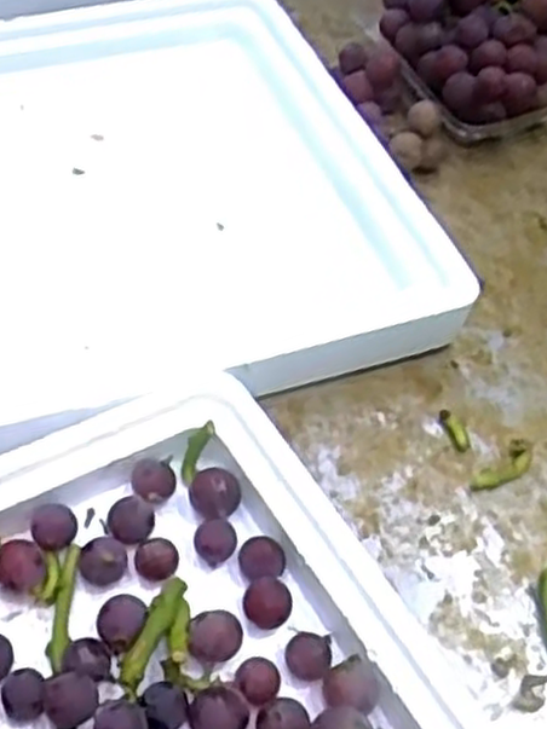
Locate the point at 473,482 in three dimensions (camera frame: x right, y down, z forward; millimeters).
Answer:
(113, 67, 524)

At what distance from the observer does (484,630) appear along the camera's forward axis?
1.544 feet

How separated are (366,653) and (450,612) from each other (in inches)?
2.88

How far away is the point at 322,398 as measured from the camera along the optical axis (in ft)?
1.802

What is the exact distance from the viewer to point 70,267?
614 mm

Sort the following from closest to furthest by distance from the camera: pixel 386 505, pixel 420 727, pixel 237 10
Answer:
pixel 420 727
pixel 386 505
pixel 237 10

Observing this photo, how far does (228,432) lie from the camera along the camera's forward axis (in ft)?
1.580

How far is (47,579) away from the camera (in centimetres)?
43.3

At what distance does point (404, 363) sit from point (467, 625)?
6.62 inches

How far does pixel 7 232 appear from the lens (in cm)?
63.5

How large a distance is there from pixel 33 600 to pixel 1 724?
0.060m

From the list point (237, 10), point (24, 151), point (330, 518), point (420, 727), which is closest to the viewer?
point (420, 727)

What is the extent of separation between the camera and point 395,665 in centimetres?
41.1

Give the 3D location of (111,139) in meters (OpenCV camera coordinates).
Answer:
(-0.116, -0.161, 0.651)

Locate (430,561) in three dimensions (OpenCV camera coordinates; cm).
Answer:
(8.3, 10.6, 49.1)

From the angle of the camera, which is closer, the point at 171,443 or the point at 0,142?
the point at 171,443

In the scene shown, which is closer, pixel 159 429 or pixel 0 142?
pixel 159 429

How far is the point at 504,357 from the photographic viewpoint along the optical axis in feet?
1.921

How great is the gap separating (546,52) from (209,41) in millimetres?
253

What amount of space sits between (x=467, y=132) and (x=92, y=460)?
40.2 cm

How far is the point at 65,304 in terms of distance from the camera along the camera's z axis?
2.019 ft

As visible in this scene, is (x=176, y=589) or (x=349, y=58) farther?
(x=349, y=58)

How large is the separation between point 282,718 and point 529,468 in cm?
22.1
